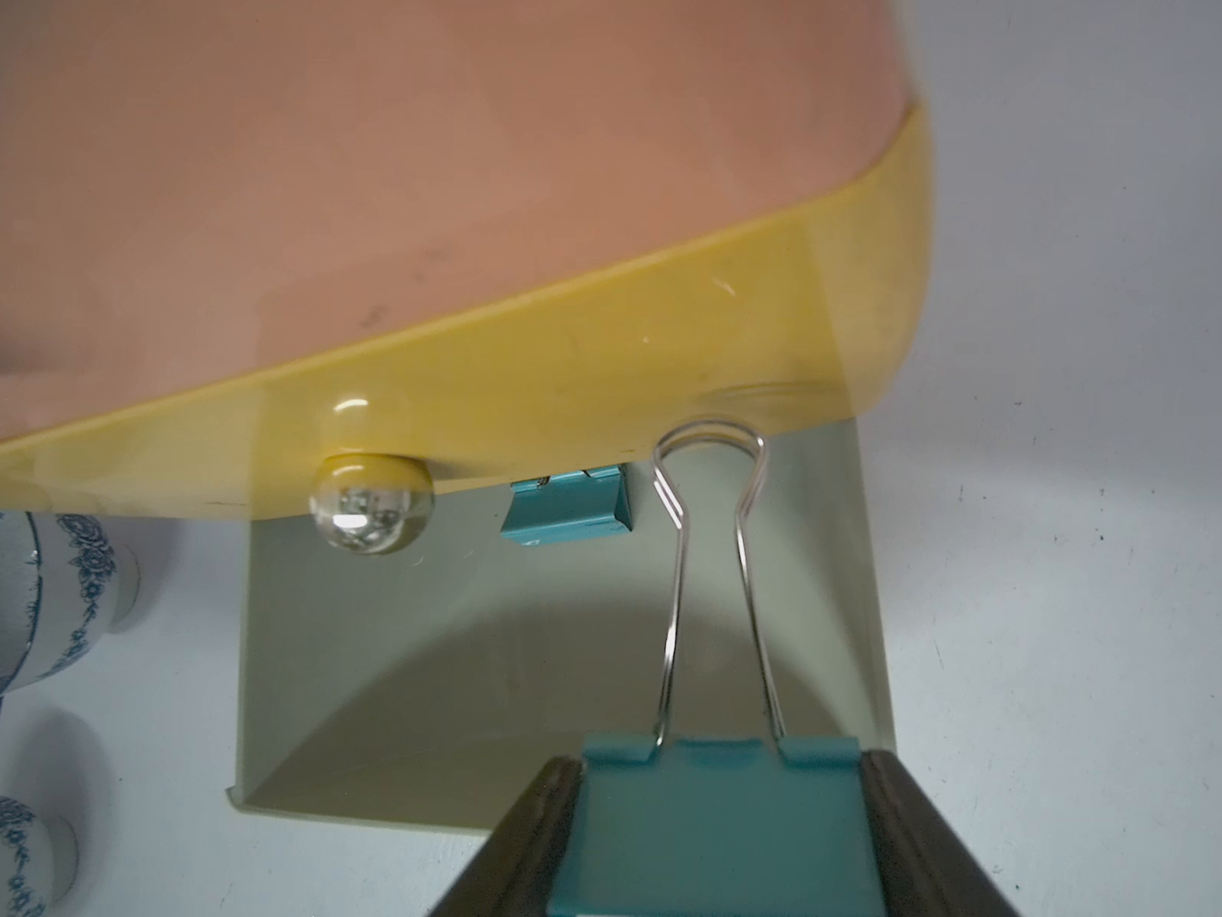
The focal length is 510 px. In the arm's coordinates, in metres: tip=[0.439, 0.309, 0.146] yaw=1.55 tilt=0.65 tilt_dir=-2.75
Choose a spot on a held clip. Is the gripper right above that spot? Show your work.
Held clip: at (719, 824)
Going straight down, the gripper lands at: (694, 768)
Offset right in the picture ≈ 0.008 m
Offset up in the picture ≈ 0.000 m
Picture right, in the arm's axes = (cos(yaw), sin(yaw)) = (cos(1.55), sin(1.55)) = (0.021, 1.000)
Picture up, in the arm's axes = (-sin(yaw), cos(yaw)) = (-1.000, 0.021)
Move = offset right · picture right + offset up · picture up = 0.008 · (0.021, 1.000) + 0.000 · (-1.000, 0.021) = (0.000, 0.008) m
Goal = tip + move = (0.439, 0.309) + (0.000, 0.008) = (0.439, 0.317) m
Length of the move = √(0.000² + 0.008²) = 0.008 m
Lined up (within 0.02 m)? 0.008 < 0.02, so yes
